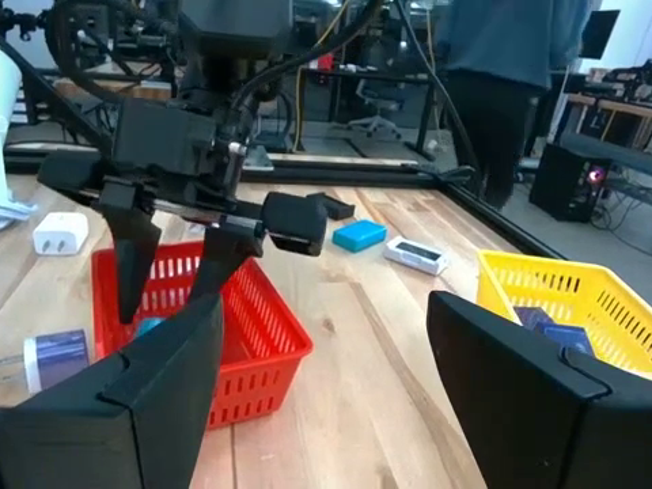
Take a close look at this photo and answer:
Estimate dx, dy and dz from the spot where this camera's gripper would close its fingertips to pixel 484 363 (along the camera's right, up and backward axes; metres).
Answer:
(0.026, -0.004, 0.027)

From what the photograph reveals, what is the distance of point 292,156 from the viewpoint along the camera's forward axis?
809 millimetres

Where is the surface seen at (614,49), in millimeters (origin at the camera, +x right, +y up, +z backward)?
(2340, 1585, -3730)

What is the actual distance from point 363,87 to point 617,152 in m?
2.30

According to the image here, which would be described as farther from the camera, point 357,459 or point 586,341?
point 586,341

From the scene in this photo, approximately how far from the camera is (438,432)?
0.28m

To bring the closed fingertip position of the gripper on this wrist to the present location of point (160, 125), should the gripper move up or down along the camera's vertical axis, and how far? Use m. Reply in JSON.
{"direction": "up", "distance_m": 0.077}

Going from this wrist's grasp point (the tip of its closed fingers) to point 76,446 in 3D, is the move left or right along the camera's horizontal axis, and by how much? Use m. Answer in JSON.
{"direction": "left", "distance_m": 0.029}

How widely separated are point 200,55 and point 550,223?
3339mm

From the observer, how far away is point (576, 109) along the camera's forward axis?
3669 mm

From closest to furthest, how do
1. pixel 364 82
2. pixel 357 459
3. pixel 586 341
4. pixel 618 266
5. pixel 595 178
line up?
1. pixel 357 459
2. pixel 586 341
3. pixel 618 266
4. pixel 595 178
5. pixel 364 82

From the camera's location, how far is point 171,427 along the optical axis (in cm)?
7.3

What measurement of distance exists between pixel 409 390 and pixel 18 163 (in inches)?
24.19

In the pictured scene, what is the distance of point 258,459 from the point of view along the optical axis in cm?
24.5

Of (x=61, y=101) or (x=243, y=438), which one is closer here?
(x=243, y=438)

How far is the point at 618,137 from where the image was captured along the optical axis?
3.52 m

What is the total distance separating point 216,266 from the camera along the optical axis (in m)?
0.27

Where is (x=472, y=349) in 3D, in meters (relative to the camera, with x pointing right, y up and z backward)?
(0.028, -0.020, -0.087)

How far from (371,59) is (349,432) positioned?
425.0 cm

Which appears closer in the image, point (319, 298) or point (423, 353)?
point (423, 353)

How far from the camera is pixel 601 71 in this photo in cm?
372.5

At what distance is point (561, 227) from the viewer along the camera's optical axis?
3.12m

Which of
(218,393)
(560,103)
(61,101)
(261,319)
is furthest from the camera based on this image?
(560,103)

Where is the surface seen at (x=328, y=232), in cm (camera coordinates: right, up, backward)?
(0.2, 1.4, -54.1)

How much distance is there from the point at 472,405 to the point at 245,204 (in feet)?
0.68

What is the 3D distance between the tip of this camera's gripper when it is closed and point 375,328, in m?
0.27

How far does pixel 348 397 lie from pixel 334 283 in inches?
5.94
